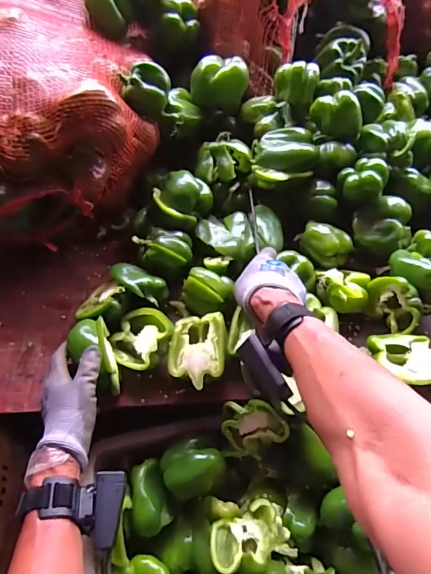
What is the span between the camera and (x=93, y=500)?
15.89 inches

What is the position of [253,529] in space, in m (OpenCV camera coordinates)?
(0.045, 0.287, 0.483)

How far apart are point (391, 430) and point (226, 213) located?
452 mm

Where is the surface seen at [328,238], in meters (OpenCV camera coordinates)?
(0.169, -0.072, 0.612)

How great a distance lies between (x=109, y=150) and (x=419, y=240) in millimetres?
478

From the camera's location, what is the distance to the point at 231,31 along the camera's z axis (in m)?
0.707

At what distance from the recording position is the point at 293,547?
50.0 centimetres

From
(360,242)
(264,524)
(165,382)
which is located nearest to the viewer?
(264,524)

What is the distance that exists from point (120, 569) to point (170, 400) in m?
0.196

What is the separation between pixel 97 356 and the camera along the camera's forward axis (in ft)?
1.584

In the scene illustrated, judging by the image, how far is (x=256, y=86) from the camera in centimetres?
71.9

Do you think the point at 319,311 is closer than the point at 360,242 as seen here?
Yes

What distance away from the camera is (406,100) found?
76.1 cm

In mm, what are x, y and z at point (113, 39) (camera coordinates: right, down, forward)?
(-179, -437, 719)

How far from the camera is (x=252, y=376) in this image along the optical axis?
53.2 cm

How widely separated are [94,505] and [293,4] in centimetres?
80.4

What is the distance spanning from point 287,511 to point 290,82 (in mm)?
637

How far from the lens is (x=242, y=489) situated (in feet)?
1.810

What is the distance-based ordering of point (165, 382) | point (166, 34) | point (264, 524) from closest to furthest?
point (264, 524)
point (165, 382)
point (166, 34)

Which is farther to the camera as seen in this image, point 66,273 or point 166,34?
point 166,34

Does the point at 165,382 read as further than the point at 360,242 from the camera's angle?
No

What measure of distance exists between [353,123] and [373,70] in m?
0.277

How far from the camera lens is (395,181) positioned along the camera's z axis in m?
0.662
